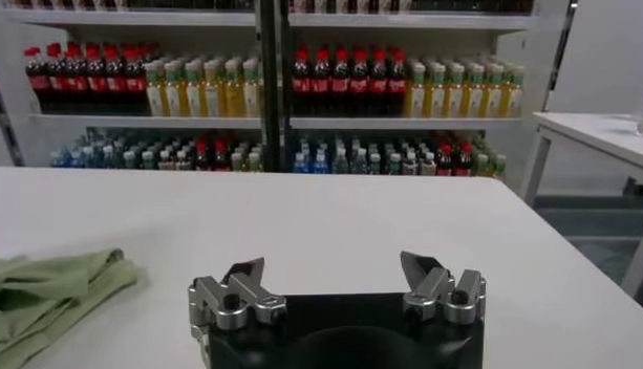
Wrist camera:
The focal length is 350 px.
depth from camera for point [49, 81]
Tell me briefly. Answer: Point [49, 81] sits 130.2 cm from the camera.
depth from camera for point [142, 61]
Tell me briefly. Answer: Point [142, 61] sits 129.9 cm from the camera.
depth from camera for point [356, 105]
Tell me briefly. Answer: Point [356, 105] sits 132.1 cm from the camera.
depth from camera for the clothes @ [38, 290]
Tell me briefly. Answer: The clothes @ [38, 290] sits 33.1 cm from the camera.
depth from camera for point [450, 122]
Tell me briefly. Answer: Point [450, 122] sits 129.1 cm from the camera.
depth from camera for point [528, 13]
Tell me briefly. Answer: Point [528, 13] sits 122.7 cm from the camera.
